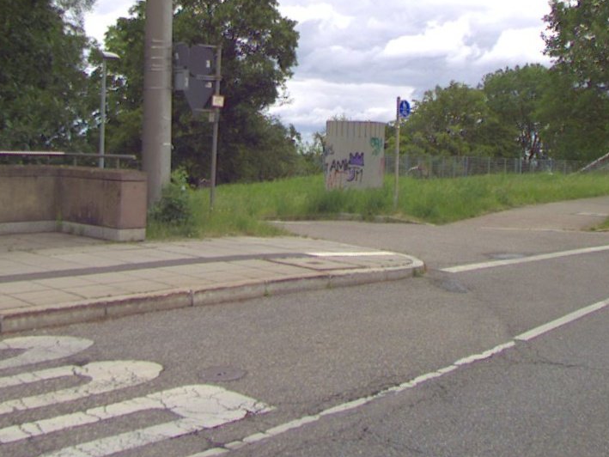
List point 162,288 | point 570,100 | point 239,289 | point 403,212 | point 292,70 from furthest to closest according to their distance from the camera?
1. point 570,100
2. point 292,70
3. point 403,212
4. point 239,289
5. point 162,288

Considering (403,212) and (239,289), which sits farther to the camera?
(403,212)

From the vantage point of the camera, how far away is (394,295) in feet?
29.6

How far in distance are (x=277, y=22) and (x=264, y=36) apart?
5.82 meters

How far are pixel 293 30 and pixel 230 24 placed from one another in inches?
136

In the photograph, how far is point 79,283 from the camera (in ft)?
25.1

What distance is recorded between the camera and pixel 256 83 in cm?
4544

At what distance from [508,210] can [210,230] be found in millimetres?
11245

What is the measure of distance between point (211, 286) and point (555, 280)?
4.57 m

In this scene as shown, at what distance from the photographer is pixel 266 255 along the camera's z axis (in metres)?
10.1

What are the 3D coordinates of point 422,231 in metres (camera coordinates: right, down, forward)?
(2.13, 0.03, 16.08)

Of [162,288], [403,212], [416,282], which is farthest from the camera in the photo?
[403,212]

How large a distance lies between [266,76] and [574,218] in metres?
26.4

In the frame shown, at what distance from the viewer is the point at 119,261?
903cm

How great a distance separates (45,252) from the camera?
9.53m

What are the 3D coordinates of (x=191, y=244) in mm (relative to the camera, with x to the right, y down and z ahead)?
(-1431, 191, 10717)

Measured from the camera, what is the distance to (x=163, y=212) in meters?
12.9

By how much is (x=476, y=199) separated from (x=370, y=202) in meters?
2.81

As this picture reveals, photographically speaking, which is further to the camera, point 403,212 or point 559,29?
point 559,29

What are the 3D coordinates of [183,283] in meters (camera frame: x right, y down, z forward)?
(-1.15, 0.50, 7.97)

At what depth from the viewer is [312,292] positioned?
348 inches

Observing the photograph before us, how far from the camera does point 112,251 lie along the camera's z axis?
9.83m

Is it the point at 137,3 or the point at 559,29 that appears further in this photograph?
the point at 559,29
